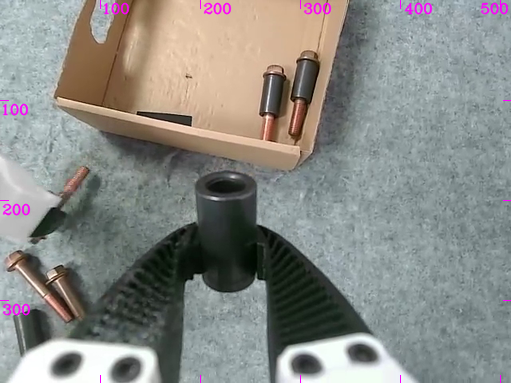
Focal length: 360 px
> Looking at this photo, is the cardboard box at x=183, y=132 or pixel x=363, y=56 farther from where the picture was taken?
pixel x=363, y=56
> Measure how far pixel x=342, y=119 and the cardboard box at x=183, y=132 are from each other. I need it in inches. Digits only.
5.9
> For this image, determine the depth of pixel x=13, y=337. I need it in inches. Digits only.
12.3
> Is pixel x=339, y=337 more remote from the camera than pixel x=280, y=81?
nope
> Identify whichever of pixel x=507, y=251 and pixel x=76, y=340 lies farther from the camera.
pixel x=507, y=251
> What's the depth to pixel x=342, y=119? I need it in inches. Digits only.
12.9
